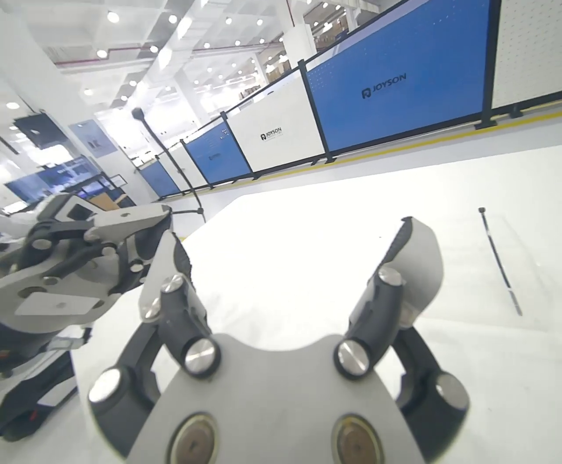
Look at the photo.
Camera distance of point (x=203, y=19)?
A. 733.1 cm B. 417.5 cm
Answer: B. 417.5 cm
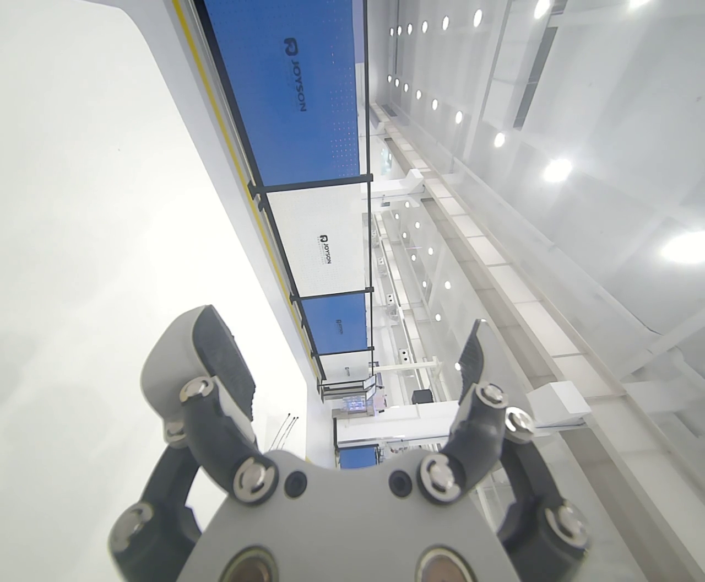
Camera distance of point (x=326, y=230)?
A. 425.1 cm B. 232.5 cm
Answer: B. 232.5 cm
